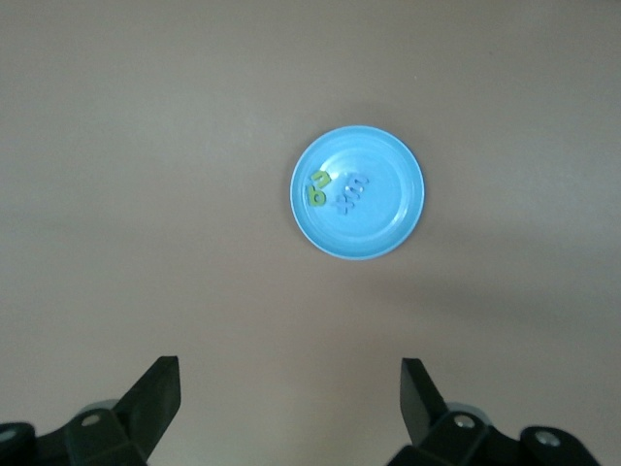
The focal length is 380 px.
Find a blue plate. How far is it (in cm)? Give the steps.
Pixel: (356, 182)
Endpoints: (290, 193), (423, 193)
Size in pixels = 423 - 290 = 133 px
Actual size ≈ 20.0 cm
Depth = focal length · actual size / size in pixels = 380 · 20.0 / 133 = 57.1 cm
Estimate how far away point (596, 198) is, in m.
0.56
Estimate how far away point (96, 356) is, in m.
0.67
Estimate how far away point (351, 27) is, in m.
0.56
